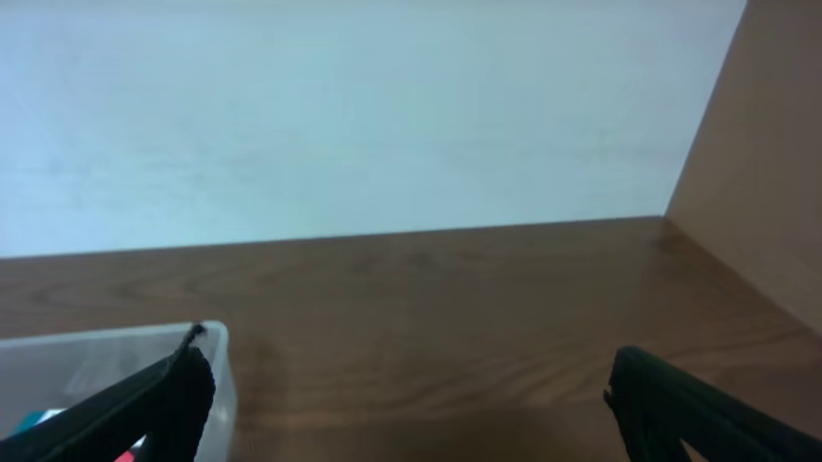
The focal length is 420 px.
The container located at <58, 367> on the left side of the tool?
Yep.
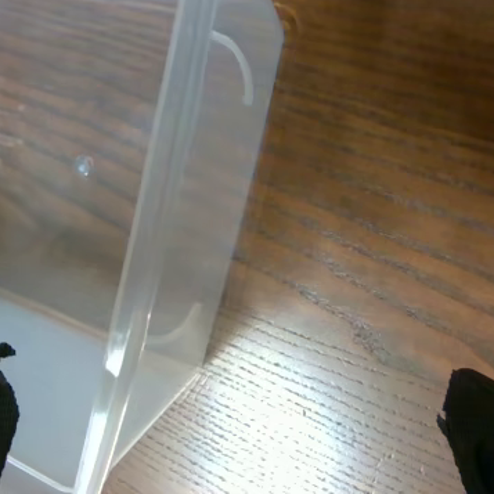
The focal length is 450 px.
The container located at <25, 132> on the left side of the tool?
Yep.
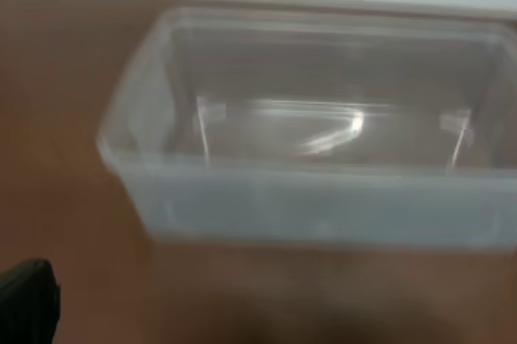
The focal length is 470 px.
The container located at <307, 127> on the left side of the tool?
Yep.
